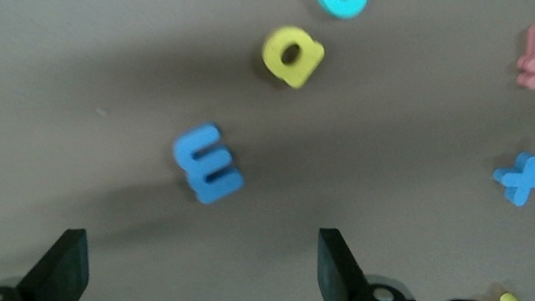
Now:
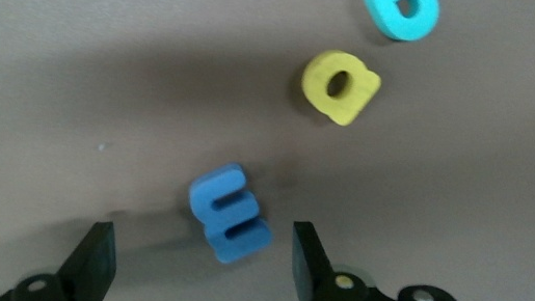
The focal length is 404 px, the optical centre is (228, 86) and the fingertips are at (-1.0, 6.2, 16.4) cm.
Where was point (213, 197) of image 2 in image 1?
[192, 149]
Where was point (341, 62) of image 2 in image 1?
[291, 36]
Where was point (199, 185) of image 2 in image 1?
[181, 140]
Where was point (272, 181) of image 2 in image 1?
[241, 135]
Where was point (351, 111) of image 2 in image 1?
[302, 76]
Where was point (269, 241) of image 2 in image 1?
[241, 184]
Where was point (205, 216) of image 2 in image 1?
[186, 165]
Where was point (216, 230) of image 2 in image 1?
[197, 176]
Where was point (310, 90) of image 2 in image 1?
[268, 60]
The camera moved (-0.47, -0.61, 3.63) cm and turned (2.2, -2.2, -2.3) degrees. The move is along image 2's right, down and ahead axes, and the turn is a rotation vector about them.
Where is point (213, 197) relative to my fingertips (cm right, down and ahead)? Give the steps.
Match in image 1: (192, 149)
Lens distortion: small
Without the rotation = (192, 149) rotated by (-2.2, 2.2, 2.3) degrees = (205, 164)
Shift in y = 164 − 197 = -33 px
Pixels from centre = 164 − 86 = 78 px
Depth = (focal length × move down − pixels from centre × move ahead) / shift = (404 × (-0.61) − 78 × 3.63) / (-33) = (-246.44 − 283.14) / (-33) = -529.58 / (-33) = 16.0 cm
Right of the camera = (x − centre x) × depth / focal length = (213 − 228) × 16.0 / 404 = -0.6 cm
Down from the camera = (y − centre y) × depth / focal length = (197 − 86) × 16.0 / 404 = 4.4 cm
From the fingertips = (right, down, depth) − fingertips = (-0.6, 4.4, 16.0) − (-1.0, 6.2, 16.4) = (0.4, -1.8, -0.4) cm
Between the fingers? no
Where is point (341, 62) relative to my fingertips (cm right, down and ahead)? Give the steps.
Match in image 1: (291, 36)
Lens distortion: small
Without the rotation = (291, 36) rotated by (-2.2, 2.2, 2.3) degrees = (308, 54)
Shift in x = 308 − 341 = -33 px
Pixels from centre = 308 − 228 = 80 px
Depth = (focal length × move right − pixels from centre × move ahead) / shift = (404 × (-0.47) − 80 × 3.63) / (-33) = (-189.88 − 290.4) / (-33) = -480.28 / (-33) = 14.6 cm
Right of the camera = (x − centre x) × depth / focal length = (341 − 228) × 14.6 / 404 = 4.1 cm
Down from the camera = (y − centre y) × depth / focal length = (62 − 86) × 14.6 / 404 = -0.9 cm
From the fingertips = (right, down, depth) − fingertips = (4.1, -0.9, 14.6) − (-1.0, 6.2, 16.4) = (5.1, -7.1, -1.8) cm
Between the fingers? no
